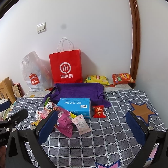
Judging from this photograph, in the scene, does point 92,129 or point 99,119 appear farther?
point 99,119

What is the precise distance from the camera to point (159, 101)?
0.333m

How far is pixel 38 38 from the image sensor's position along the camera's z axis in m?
0.533

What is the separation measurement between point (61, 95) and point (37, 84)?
0.236 meters

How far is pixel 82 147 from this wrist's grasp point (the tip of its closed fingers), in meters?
0.195

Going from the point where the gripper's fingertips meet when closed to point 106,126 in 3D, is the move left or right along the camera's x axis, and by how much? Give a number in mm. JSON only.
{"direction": "right", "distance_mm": 76}

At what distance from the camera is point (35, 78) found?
0.549 metres

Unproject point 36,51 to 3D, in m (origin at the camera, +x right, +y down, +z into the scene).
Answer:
(-0.441, -0.296, 0.589)

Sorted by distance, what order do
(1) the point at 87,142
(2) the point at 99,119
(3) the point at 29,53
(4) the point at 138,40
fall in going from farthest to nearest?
(3) the point at 29,53
(4) the point at 138,40
(2) the point at 99,119
(1) the point at 87,142

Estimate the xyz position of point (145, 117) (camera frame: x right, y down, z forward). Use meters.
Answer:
(0.285, 0.155, 0.268)

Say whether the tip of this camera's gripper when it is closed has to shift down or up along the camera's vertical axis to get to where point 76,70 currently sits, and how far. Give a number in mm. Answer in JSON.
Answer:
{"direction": "up", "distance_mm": 141}

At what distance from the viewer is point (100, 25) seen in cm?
49.9

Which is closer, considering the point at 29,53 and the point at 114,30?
the point at 114,30

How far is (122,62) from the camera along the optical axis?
0.642m

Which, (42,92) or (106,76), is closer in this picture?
(42,92)

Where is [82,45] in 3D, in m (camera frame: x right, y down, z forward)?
(-0.016, -0.307, 0.585)

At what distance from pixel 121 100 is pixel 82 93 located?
0.249 meters

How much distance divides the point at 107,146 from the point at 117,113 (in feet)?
0.579

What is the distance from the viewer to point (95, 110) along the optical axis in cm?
35.3

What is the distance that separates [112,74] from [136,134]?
0.661 metres

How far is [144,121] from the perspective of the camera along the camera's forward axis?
0.826 ft

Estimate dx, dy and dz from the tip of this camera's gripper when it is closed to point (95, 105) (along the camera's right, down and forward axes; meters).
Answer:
(0.048, 0.067, 0.275)

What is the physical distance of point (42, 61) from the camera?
0.634m

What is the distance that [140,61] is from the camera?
0.543 metres

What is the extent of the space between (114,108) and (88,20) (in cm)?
64.3

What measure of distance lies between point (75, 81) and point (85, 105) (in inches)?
11.70

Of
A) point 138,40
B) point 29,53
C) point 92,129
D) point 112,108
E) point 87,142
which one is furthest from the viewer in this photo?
point 29,53
